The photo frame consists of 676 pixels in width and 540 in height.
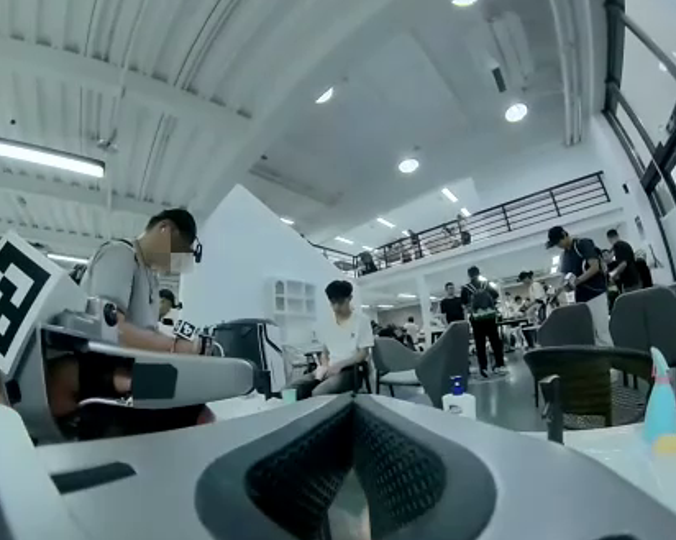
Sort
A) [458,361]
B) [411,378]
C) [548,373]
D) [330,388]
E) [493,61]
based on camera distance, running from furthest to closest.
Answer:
[493,61]
[411,378]
[330,388]
[458,361]
[548,373]

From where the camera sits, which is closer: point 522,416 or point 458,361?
point 458,361

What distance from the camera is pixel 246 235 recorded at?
3.834m

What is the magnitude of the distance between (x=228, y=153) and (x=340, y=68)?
126.5cm

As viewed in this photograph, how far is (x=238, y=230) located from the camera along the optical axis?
3719 millimetres

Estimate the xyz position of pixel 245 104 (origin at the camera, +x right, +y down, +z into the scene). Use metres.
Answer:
(-0.760, -1.330, 1.746)

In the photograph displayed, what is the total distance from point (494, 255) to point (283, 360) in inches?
206.91

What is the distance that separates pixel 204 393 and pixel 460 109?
647.6 centimetres

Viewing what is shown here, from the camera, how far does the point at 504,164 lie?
512.8 cm

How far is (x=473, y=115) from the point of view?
475.9 centimetres

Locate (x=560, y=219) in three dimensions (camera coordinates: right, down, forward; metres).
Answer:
(4.811, -1.157, 4.167)

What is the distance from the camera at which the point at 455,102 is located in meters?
4.471

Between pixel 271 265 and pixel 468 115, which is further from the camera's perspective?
pixel 468 115

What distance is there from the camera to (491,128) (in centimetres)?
499.6

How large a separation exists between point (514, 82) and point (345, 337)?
18.658 ft

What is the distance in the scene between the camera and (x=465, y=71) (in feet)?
12.098

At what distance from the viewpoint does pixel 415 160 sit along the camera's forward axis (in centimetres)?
614.3

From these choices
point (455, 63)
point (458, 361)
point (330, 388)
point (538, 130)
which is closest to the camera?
point (458, 361)

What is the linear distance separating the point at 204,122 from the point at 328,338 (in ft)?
6.372

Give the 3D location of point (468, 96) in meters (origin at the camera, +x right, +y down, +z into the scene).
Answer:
(2.703, -3.745, 4.247)

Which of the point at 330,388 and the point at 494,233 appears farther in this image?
the point at 494,233

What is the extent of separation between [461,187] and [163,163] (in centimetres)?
641.5

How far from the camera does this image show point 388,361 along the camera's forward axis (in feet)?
5.707
